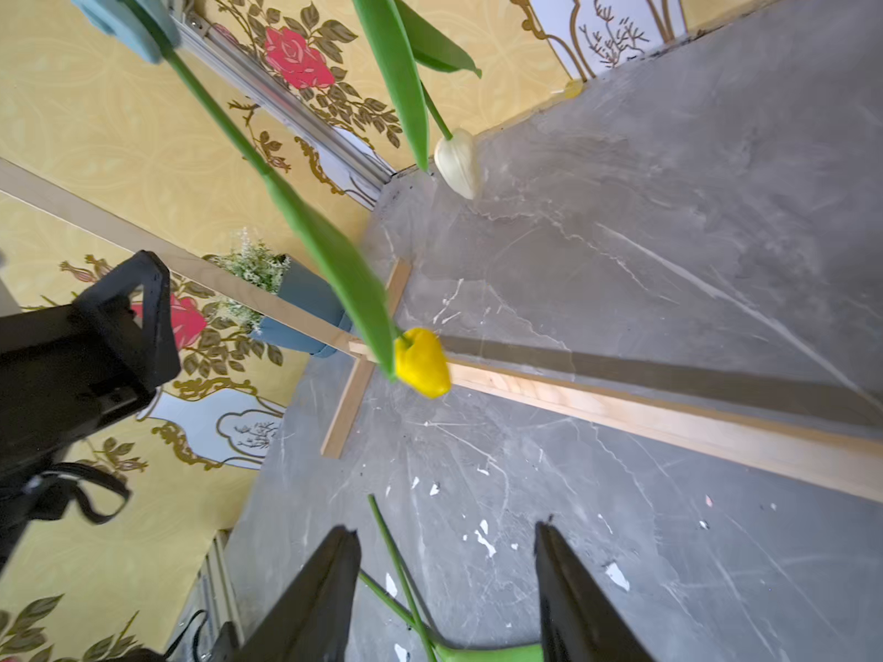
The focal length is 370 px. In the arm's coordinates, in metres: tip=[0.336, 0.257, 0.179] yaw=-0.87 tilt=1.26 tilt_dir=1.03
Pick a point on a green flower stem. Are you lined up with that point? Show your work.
Green flower stem: pixel (392, 550)
Where the gripper would land if it went straight down: (677, 595)
Gap right in the image ≈ -0.232 m
Gap up in the image ≈ 0.044 m
Image right, in the arm's axes = (cos(yaw), sin(yaw)) = (cos(-0.87), sin(-0.87)) = (0.645, -0.764)
Image up, in the arm's axes = (-sin(yaw), cos(yaw)) = (0.764, 0.645)
Move = gap right × image right + gap up × image up = -0.232 × (0.645, -0.764) + 0.044 × (0.764, 0.645) = (-0.116, 0.206) m
New position = tip + move = (0.336, 0.257) + (-0.116, 0.206) = (0.220, 0.463) m
Length of the move = √((-0.116)² + 0.206²) = 0.236 m
Lined up (within 0.02 m)? 0.236 ≥ 0.02, so no
